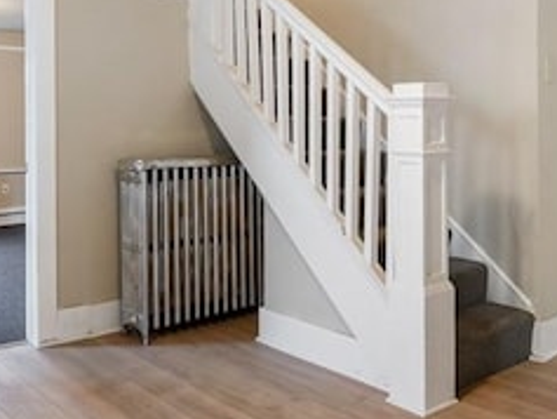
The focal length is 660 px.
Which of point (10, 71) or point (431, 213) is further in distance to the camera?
point (10, 71)

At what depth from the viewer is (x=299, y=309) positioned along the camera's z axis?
11.6 feet

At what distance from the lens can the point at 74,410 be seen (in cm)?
291

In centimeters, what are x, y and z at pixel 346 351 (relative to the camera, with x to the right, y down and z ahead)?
(33, 66, 328)

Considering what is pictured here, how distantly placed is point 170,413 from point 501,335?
1595mm

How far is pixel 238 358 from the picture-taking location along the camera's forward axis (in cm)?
351

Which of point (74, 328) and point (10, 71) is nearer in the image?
point (74, 328)

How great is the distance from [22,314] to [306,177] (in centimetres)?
215

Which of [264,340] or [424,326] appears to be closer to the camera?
[424,326]

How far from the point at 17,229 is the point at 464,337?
588 centimetres

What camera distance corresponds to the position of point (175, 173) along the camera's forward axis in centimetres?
376

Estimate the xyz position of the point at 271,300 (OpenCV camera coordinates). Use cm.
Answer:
(-3, 47, 371)

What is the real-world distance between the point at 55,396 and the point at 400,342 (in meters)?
1.54

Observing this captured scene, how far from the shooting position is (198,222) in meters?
3.91

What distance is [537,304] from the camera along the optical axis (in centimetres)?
346

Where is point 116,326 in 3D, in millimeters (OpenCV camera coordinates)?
(-947, 655, 4006)

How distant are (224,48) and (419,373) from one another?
2.16 metres

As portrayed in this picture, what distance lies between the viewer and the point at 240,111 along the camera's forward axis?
147 inches

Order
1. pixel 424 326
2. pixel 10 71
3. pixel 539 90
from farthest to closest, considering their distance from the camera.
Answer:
1. pixel 10 71
2. pixel 539 90
3. pixel 424 326

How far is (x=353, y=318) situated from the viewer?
3.13m

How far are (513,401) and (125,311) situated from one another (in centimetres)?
215

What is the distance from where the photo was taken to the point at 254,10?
361cm

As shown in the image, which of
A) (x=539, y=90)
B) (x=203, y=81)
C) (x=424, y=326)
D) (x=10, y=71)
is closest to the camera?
(x=424, y=326)
